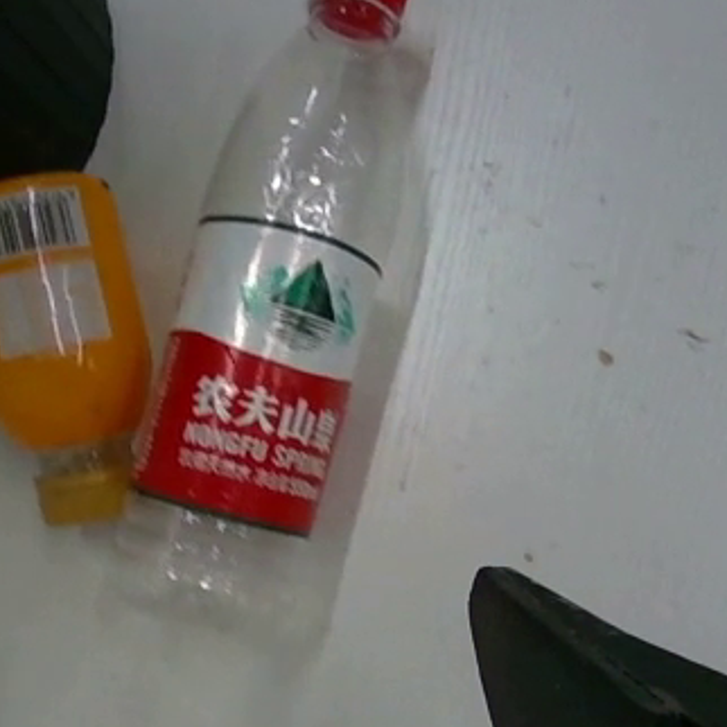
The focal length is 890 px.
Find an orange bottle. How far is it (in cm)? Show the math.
Pixel: (34, 249)
Edge pixels: (15, 179), (107, 519)
Apparent size = √((107 - 15)² + (519 - 179)²) = 352 px
Actual size ≈ 11.6 cm
Distance from the camera = focal length × actual size / apparent size = 890 × 11.6 / 352 = 29.3 cm
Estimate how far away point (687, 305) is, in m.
0.283
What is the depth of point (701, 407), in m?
0.279
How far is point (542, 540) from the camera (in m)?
0.292
